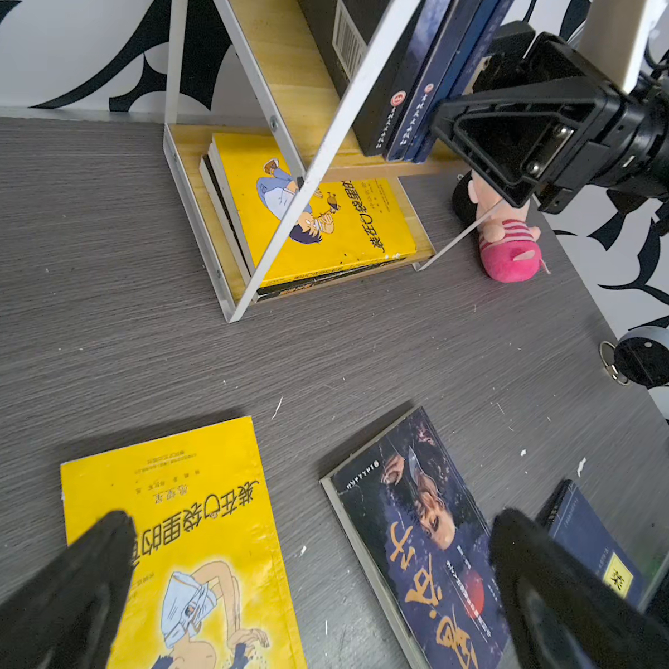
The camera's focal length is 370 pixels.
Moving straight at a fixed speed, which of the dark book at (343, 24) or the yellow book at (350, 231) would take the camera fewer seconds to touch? The dark book
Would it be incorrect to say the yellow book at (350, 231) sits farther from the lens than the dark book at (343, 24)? No
